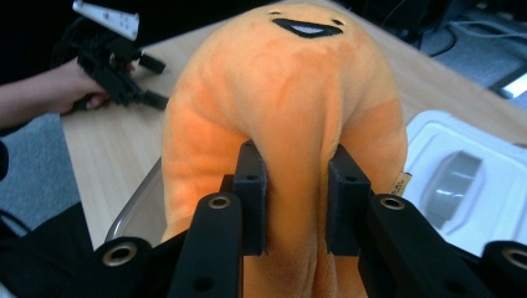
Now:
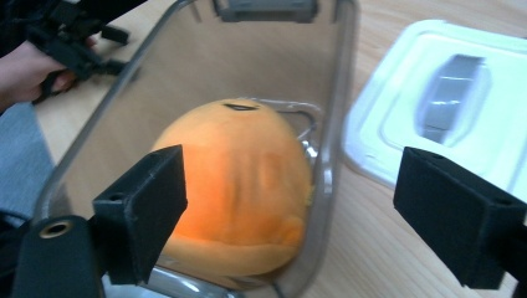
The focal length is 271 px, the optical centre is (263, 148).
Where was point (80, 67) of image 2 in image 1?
[121, 95]
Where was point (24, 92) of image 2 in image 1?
[59, 105]
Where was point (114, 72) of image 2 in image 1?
[151, 103]
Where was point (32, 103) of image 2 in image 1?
[60, 115]
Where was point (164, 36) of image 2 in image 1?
hidden
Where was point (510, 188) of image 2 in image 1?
hidden
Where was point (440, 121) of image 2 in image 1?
[442, 210]
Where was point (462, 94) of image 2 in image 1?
[464, 192]
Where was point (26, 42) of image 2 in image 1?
[74, 63]
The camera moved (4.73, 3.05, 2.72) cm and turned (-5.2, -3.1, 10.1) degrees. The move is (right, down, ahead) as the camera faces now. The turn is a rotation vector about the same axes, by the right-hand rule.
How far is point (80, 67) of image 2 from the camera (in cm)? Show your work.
In image 1: (121, 95)
Lens distortion: small
Corrected for the turn = (121, 95) rotated by (5.2, 3.1, -10.1) degrees = (128, 95)
Shift in x = 128 - 80 = 48 px
Pixels from centre = 128 - 263 = -135 px
Depth = (focal length * move right - pixels from centre * move ahead) / shift = (271 * 4.73 - (-135) * 2.72) / 48 = (1281.83 - (-367.2)) / 48 = 1649.03 / 48 = 34.4 cm
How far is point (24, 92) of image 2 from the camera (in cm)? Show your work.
In image 1: (59, 105)
Lens distortion: small
Corrected for the turn = (59, 105) rotated by (5.2, 3.1, -10.1) degrees = (72, 116)
Shift in x = 72 - 24 = 48 px
Pixels from centre = 72 - 263 = -191 px
Depth = (focal length * move right - pixels from centre * move ahead) / shift = (271 * 4.73 - (-191) * 2.72) / 48 = (1281.83 - (-519.52)) / 48 = 1801.35 / 48 = 37.5 cm
